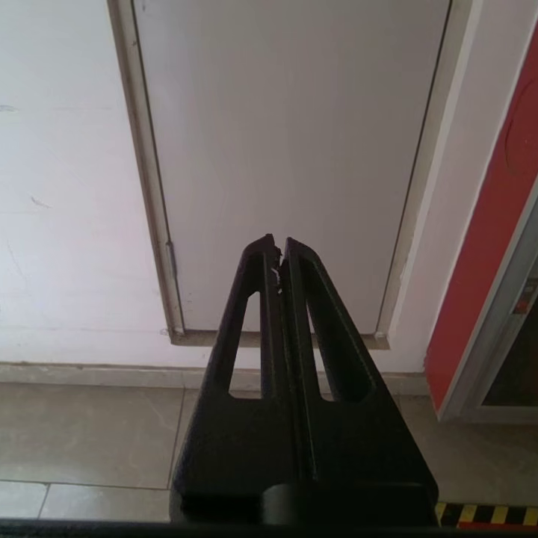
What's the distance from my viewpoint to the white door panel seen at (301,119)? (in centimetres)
90.9
